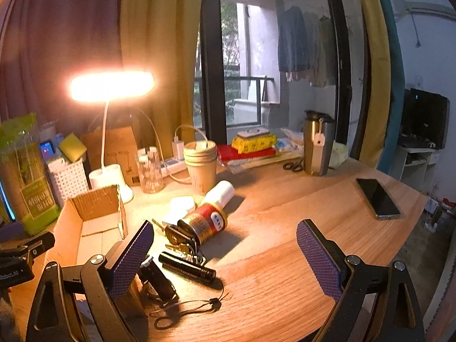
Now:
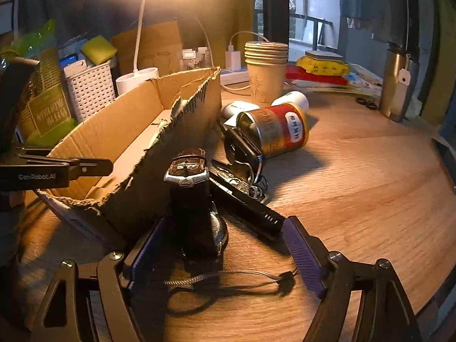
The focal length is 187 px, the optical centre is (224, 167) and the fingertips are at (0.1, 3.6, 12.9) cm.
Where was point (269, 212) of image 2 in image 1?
[204, 268]
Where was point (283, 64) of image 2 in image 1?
[213, 161]
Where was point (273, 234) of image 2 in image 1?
[209, 279]
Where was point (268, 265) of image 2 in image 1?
[208, 296]
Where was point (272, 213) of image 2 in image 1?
[206, 268]
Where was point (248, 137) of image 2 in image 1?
[185, 231]
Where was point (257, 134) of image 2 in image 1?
[192, 229]
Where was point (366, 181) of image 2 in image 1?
[277, 240]
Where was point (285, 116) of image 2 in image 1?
[210, 216]
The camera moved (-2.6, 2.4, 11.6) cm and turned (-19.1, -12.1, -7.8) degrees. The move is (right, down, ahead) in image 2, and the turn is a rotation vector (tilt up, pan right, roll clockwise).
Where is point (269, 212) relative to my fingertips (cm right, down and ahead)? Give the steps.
Same point in image 1: (204, 268)
Lens distortion: too large to triangulate
Depth by eye ≈ 12.7 cm
Right of the camera ≈ 3.2 cm
Down from the camera ≈ 3.2 cm
Offset = (right, down, depth) - fingertips = (3.2, 3.2, 12.7) - (0.1, 3.6, 12.9) = (3.1, -0.4, -0.2) cm
Is that point where the fingertips would close? maybe
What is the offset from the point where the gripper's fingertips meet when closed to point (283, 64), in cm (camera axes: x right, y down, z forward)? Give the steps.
Same point in image 1: (213, 161)
Lens distortion: too large to triangulate
Depth by eye ≈ 25.1 cm
Right of the camera ≈ 9.3 cm
Down from the camera ≈ -16.3 cm
Offset = (right, down, depth) - fingertips = (9.3, -16.3, 25.1) - (0.1, 3.6, 12.9) = (9.2, -19.9, 12.2) cm
Is that point where the fingertips would close? no
